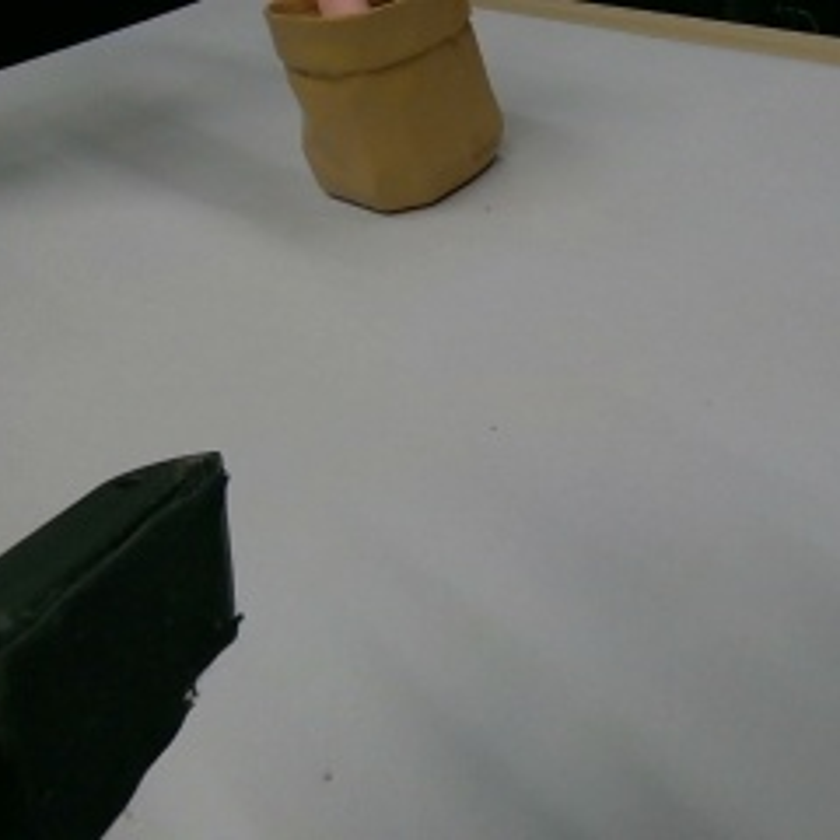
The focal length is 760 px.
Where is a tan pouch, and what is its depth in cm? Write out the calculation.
Location: (404, 124)
Edges: (305, 115), (481, 66)
Span in pixels = sqrt((481 - 305)^2 + (115 - 66)^2) = 183 px
Actual span ≈ 7.3 cm
Depth = focal length * actual span / span in pixels = 760 * 7.3 / 183 = 30.3 cm
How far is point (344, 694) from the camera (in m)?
0.162
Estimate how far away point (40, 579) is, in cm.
6.2
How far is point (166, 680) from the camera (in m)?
0.074
